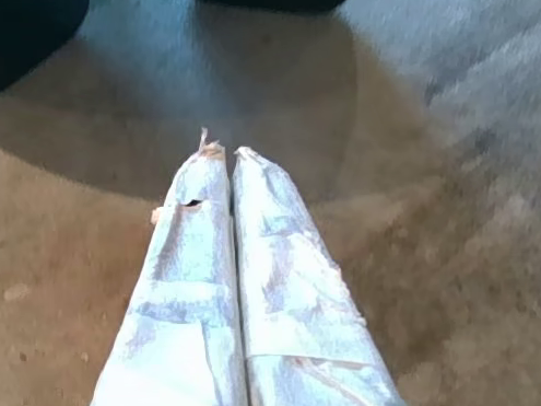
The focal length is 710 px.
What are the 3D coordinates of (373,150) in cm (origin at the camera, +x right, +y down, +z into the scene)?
(12.0, -6.3, 89.3)

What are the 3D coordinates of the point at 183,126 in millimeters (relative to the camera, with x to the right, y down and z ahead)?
(-111, -94, 875)

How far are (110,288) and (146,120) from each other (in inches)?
9.07

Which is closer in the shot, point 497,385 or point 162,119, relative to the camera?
point 497,385

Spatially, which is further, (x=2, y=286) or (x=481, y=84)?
(x=481, y=84)

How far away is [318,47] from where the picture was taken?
0.973 meters

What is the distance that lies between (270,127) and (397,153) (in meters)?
0.156

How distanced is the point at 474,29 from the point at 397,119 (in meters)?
0.210

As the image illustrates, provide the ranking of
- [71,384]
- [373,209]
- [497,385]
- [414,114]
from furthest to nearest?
[414,114], [373,209], [497,385], [71,384]

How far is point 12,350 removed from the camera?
0.697 metres

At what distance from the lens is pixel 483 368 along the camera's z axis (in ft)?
2.515

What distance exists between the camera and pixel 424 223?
847mm

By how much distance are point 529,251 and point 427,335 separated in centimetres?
16.7

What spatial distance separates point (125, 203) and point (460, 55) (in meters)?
0.500

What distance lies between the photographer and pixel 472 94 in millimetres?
963

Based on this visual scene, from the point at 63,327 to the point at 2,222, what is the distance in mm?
149

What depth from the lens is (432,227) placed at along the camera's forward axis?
84.7 centimetres

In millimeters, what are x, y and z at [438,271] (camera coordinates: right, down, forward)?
(180, 76, 817)

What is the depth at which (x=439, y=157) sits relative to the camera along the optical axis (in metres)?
0.902

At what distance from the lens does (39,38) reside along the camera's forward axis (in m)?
0.860

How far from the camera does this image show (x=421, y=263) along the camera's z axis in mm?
819

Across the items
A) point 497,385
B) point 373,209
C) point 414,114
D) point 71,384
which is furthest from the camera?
point 414,114

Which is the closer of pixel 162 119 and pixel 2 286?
pixel 2 286
